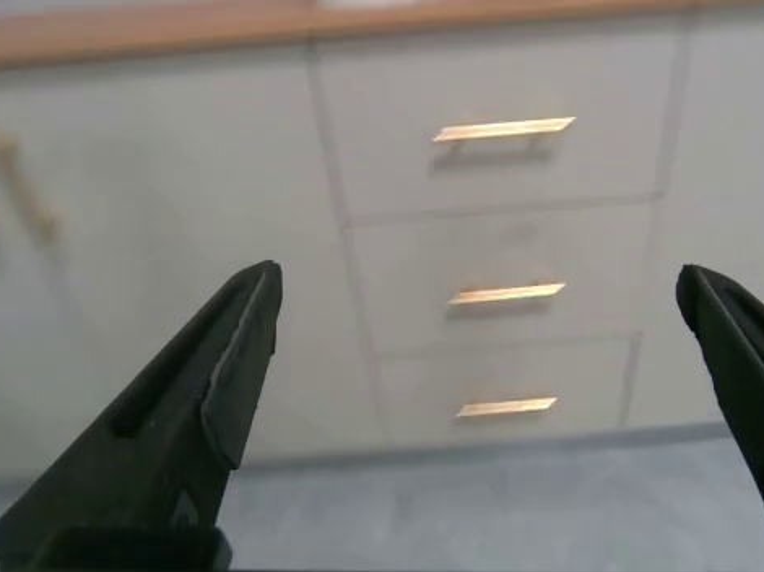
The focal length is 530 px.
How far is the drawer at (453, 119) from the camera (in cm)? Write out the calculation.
Real span: about 37.5 cm
Endpoints: (333, 128), (665, 104)
Span in pixels = sqrt((665 - 333)^2 + (128 - 104)^2) = 333 px
Depth = focal length * real span / span in pixels = 530 * 37.5 / 333 = 59.7 cm
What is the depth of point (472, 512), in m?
0.87
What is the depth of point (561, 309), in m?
0.77
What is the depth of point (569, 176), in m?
0.64
